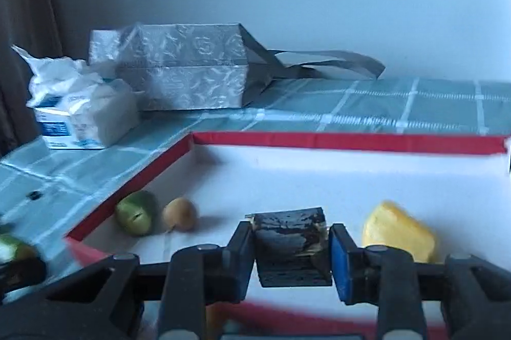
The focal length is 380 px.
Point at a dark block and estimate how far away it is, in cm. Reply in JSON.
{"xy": [289, 247], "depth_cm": 12.4}
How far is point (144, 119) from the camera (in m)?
0.554
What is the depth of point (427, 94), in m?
0.493
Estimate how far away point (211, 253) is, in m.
0.097
